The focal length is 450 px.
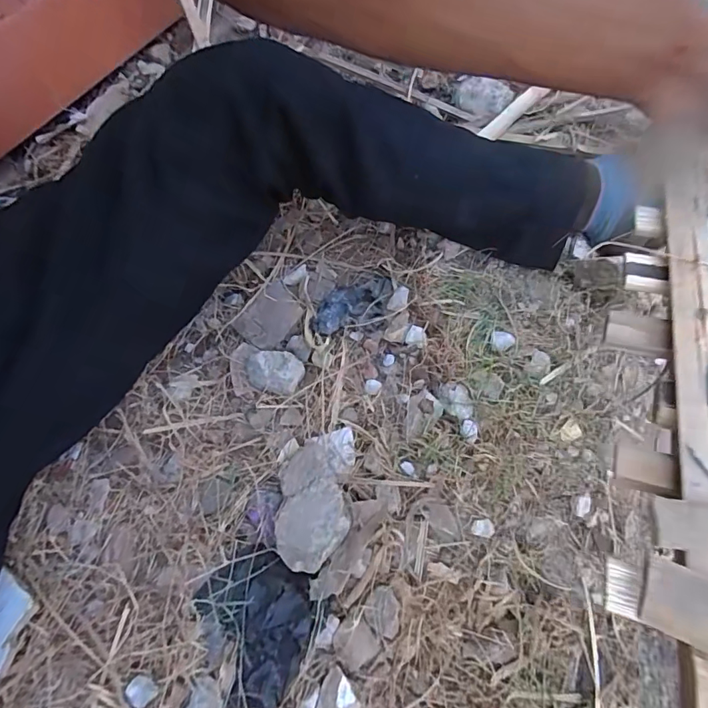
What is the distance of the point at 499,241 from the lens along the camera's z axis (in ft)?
1.669

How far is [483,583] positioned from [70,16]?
2.791ft

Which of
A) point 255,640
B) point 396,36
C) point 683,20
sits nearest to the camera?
point 683,20

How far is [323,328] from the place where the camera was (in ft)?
1.657

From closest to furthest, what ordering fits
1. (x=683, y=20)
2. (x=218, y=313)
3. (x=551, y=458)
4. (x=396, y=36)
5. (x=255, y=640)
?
(x=683, y=20)
(x=396, y=36)
(x=255, y=640)
(x=551, y=458)
(x=218, y=313)

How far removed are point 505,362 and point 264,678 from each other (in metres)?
0.336

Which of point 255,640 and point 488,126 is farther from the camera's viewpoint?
point 488,126

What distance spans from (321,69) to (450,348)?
1.005 ft

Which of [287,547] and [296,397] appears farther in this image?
[296,397]

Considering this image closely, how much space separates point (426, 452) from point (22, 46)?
0.779 m

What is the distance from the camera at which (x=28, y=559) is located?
41.2cm

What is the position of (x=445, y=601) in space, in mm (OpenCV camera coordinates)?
(79, 204, 393)

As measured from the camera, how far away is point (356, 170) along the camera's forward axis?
0.436 metres

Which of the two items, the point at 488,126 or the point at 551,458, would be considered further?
the point at 488,126

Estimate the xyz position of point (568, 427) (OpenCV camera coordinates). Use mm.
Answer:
(217, 73, 442)

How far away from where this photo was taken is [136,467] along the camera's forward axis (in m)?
0.457

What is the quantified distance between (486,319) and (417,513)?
0.711 ft

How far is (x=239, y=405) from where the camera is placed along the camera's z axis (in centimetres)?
48.8

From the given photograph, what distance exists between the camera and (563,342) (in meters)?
0.477

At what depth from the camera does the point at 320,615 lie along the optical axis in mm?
388

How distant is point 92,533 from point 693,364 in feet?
1.547

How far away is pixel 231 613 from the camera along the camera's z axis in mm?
391

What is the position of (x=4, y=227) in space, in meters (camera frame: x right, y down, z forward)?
(-0.305, -0.114, 0.427)
